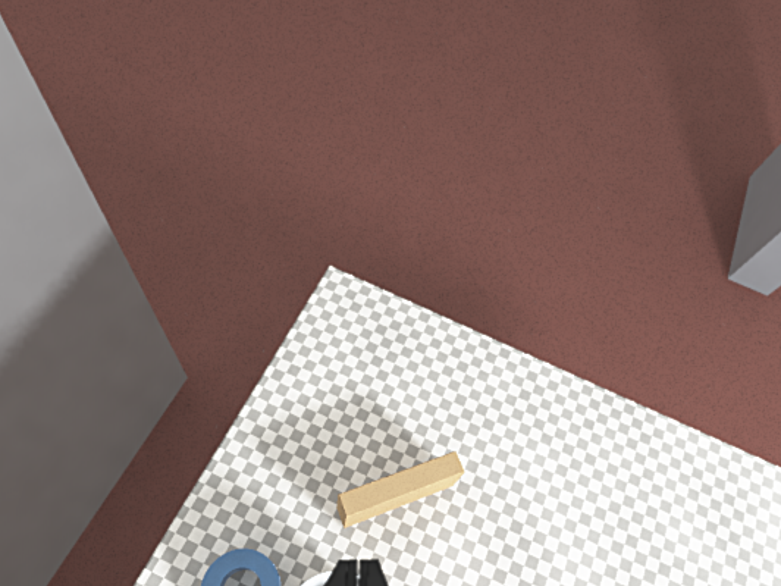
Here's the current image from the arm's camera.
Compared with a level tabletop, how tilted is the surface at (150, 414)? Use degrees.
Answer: roughly 90 deg
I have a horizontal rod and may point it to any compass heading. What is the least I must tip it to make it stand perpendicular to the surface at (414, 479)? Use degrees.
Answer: roughly 90 deg
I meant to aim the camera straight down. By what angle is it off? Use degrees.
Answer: roughly 31 deg
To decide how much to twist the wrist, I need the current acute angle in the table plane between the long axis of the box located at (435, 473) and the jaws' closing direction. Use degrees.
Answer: roughly 21 deg
